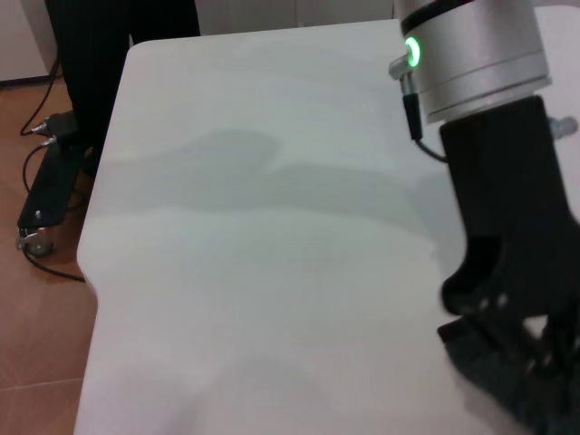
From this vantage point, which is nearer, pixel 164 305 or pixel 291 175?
pixel 164 305

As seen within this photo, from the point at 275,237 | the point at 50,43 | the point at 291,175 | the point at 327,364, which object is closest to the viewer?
the point at 327,364

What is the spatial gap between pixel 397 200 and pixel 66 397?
0.947m

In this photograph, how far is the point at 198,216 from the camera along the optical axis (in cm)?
45.0

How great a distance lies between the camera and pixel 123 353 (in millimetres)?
354

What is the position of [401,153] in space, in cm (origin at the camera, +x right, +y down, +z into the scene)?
(9.8, -6.1, 51.0)

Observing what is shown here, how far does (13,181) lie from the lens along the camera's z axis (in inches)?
64.82

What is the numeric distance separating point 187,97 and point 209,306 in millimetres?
290

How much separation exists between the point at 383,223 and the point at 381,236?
1.5cm

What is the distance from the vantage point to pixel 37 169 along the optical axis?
5.501 ft

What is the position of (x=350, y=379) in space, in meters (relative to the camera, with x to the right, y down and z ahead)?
(0.033, 0.099, 0.339)

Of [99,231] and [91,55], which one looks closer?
[99,231]

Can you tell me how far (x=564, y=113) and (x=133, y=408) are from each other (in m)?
0.480

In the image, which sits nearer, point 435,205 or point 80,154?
point 435,205

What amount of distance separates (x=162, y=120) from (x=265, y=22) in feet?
4.596

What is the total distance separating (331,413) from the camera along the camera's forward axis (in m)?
0.322

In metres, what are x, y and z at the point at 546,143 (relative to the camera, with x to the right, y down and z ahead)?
(0.125, -0.038, 0.278)

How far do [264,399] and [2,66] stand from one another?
2.097 metres

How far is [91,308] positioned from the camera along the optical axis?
50.81 inches

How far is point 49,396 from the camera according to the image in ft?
3.714

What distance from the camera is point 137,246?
426 millimetres

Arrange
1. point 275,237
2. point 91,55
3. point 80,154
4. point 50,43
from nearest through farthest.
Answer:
point 275,237 < point 91,55 < point 80,154 < point 50,43

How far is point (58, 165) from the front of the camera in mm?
1523
